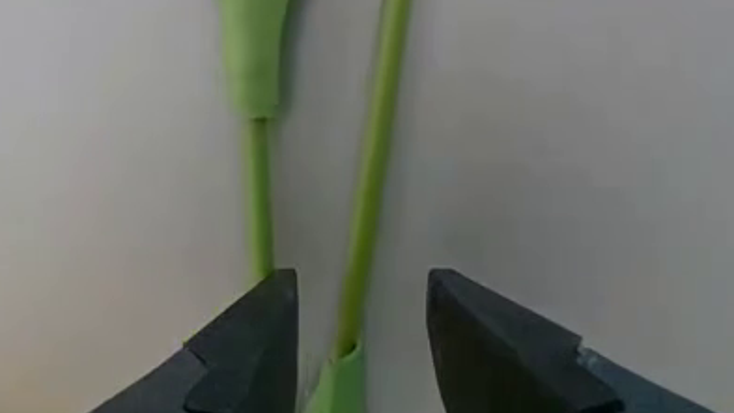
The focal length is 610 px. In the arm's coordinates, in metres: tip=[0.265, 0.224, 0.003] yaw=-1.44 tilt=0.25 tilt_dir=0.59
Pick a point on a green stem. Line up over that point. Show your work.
Green stem: at (380, 83)
Spot straight below the gripper: (370, 292)
Error right in the image ≈ 0.001 m
Error up in the image ≈ 0.040 m
Image right, in the arm's axes = (cos(yaw), sin(yaw)) = (cos(-1.44), sin(-1.44)) = (0.130, -0.991)
Image up, in the arm's axes = (-sin(yaw), cos(yaw)) = (0.991, 0.130)
Move = error right × image right + error up × image up = 0.001 × (0.130, -0.991) + 0.040 × (0.991, 0.130) = (0.040, 0.004) m
Goal = tip + move = (0.265, 0.224) + (0.040, 0.004) = (0.305, 0.228) m
Length of the move = √(0.040² + 0.004²) = 0.040 m
Already lined up (within 0.02 m)? 0.040 ≥ 0.02, so no
